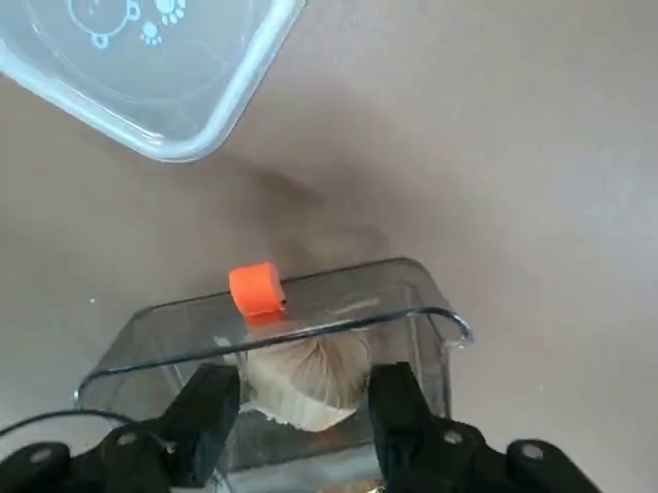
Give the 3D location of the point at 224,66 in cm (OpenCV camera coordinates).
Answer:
(-4.7, -8.0, 17.1)

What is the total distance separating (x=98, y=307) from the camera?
0.223 m

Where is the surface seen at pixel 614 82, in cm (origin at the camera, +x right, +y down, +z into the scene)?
(13.2, -7.9, 18.4)

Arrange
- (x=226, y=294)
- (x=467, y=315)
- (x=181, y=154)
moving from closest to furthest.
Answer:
(x=181, y=154) < (x=226, y=294) < (x=467, y=315)

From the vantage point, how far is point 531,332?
0.816ft

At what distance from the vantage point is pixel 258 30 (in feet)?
0.544

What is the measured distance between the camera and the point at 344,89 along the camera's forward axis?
17.9 centimetres

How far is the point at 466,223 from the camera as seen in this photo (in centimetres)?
21.2

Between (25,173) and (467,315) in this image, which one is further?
(467,315)

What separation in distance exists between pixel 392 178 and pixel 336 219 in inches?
1.38

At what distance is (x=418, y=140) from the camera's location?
191mm

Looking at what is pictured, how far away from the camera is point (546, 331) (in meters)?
0.249

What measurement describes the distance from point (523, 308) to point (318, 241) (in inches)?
5.23

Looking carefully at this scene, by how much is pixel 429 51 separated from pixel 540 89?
0.185 ft

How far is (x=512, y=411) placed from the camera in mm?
280

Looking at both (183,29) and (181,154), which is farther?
(181,154)

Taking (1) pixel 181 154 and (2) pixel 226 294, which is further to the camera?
(2) pixel 226 294

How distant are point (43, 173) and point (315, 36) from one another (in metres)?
0.143

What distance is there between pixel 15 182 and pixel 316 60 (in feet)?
0.506

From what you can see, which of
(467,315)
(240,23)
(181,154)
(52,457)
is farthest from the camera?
(467,315)

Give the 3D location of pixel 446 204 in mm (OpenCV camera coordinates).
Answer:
(60, -24, 207)

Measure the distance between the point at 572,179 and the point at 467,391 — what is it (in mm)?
151

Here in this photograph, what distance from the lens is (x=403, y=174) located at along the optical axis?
19.8cm
